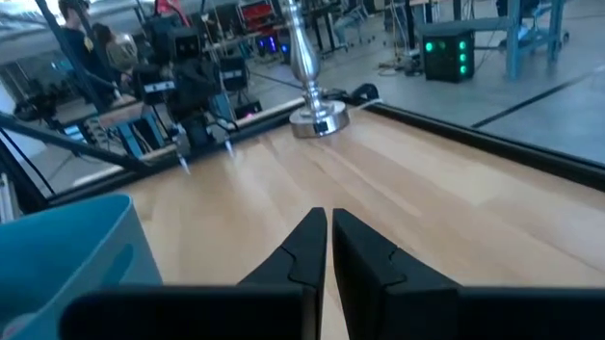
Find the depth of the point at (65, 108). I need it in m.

1.91 metres.

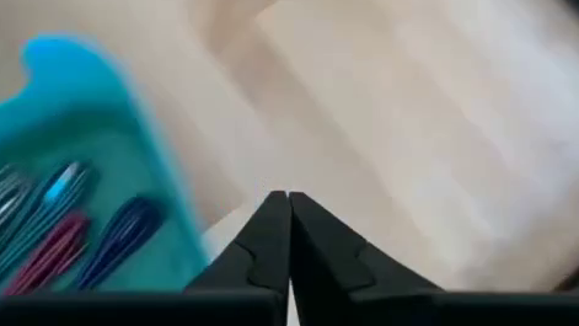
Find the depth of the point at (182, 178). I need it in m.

0.30 metres.

